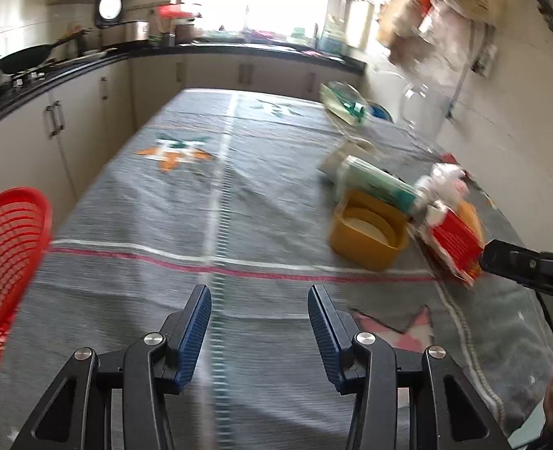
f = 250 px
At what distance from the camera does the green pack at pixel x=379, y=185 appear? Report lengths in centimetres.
about 21.7 centimetres
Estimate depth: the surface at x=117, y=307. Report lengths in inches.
about 5.0 inches
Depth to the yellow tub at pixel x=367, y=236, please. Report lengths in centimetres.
about 18.3 centimetres
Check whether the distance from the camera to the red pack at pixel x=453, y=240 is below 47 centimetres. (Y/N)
Y
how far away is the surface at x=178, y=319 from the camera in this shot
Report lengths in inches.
about 3.4 inches
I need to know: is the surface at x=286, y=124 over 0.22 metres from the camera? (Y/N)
Y
